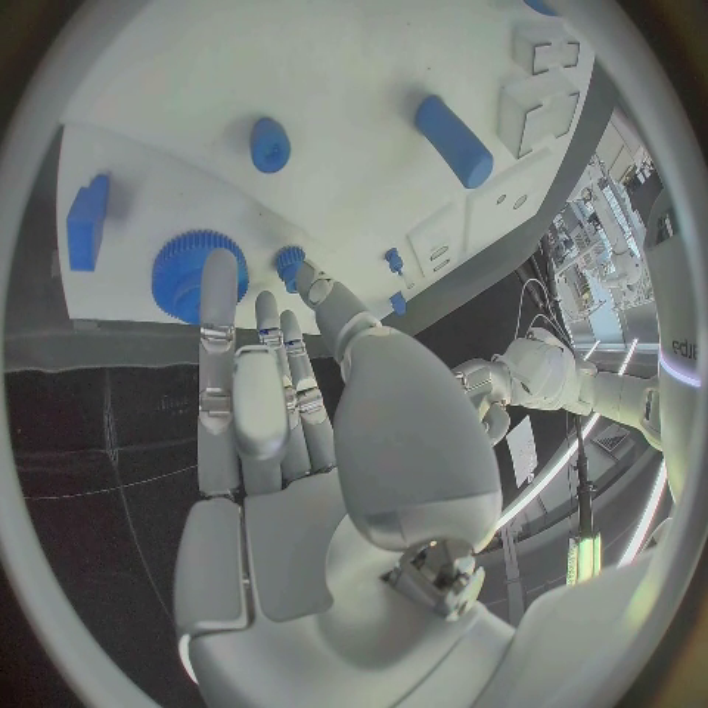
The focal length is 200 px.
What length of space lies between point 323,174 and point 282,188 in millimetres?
20

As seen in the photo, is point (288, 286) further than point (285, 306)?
No

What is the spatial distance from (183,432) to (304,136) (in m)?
0.77

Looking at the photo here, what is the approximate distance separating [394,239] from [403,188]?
0.217 ft

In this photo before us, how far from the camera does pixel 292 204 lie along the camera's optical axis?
0.288ft

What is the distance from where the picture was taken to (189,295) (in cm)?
8.9

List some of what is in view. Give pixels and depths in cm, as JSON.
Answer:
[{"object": "blue gear", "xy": [180, 272], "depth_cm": 8.3}]

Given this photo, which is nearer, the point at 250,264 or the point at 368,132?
the point at 368,132

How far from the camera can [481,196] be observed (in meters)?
0.14

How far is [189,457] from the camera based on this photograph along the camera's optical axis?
20.38 inches

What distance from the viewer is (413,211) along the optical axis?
145mm

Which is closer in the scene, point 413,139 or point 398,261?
point 413,139

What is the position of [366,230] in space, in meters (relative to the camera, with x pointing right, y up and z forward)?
(0.016, 0.079, 0.149)

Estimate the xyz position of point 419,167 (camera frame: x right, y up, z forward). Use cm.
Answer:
(4.3, 8.9, 9.5)

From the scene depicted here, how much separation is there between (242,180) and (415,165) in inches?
3.66

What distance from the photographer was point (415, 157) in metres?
0.09

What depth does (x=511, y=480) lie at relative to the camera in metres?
0.88

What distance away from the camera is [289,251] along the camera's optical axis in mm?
126
